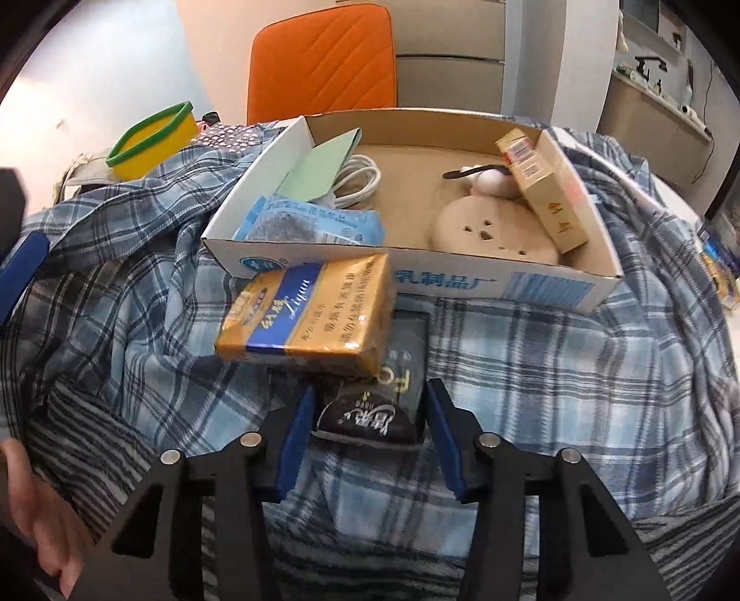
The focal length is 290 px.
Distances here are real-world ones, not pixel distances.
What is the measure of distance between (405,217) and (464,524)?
191 mm

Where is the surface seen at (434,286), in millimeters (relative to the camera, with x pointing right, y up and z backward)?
(34, 13, -146)

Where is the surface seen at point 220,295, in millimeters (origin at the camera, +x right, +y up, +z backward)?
(-104, 12, -179)

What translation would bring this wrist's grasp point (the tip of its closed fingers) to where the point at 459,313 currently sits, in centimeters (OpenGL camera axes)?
(4.8, 3.6, -2.2)

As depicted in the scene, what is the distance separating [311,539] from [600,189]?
0.347 m

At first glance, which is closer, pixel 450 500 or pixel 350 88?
pixel 450 500

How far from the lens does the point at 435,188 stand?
20.7 centimetres

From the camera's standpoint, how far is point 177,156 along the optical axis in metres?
0.258

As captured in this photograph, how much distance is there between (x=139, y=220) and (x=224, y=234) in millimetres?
113

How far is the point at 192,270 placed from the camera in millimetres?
182

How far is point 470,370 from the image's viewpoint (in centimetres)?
14.0

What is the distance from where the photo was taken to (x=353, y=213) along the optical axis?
15.4cm

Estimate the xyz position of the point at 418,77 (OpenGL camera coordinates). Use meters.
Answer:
(0.162, 0.778, -0.695)

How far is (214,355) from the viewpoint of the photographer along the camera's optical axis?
0.160 metres

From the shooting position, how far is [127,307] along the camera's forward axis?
0.166 metres

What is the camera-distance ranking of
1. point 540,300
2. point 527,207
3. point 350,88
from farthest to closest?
point 350,88
point 527,207
point 540,300

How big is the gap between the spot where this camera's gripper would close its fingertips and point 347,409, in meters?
0.022

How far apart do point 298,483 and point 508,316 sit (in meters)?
0.140

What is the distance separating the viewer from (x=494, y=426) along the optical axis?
12.3 centimetres

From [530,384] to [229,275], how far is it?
7.76 inches

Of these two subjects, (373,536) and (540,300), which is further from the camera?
(540,300)

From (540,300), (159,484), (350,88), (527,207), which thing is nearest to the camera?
(159,484)

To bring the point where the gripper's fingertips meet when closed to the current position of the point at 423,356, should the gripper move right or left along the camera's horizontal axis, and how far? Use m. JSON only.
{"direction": "right", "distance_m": 0.022}

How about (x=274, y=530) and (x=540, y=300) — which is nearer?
(x=274, y=530)

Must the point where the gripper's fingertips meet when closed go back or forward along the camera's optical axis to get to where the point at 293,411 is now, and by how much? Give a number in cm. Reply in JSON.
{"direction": "back", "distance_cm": 3.7}

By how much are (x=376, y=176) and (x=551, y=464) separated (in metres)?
0.194

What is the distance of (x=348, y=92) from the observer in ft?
1.399
